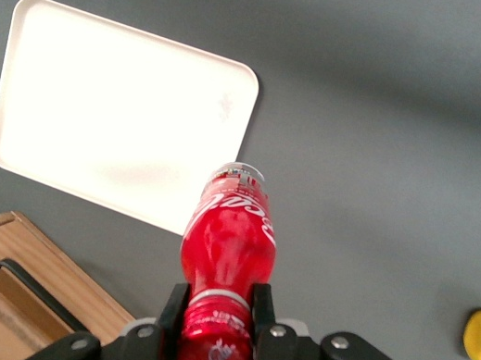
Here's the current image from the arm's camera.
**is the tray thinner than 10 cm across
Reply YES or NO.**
NO

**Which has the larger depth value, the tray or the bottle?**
the tray

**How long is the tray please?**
37.6 cm

